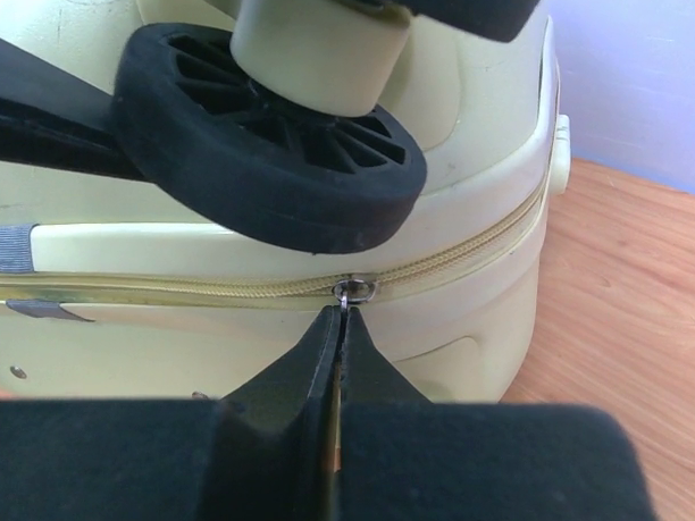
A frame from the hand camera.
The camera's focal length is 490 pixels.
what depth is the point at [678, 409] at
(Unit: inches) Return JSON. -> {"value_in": 11.6}
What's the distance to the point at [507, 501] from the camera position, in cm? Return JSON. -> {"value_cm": 3.0}
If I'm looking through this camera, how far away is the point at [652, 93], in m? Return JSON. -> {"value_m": 0.421}
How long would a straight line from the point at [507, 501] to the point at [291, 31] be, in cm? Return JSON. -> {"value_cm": 6.0}
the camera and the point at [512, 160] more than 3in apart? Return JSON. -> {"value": true}
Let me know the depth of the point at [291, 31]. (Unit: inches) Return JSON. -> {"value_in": 2.5}
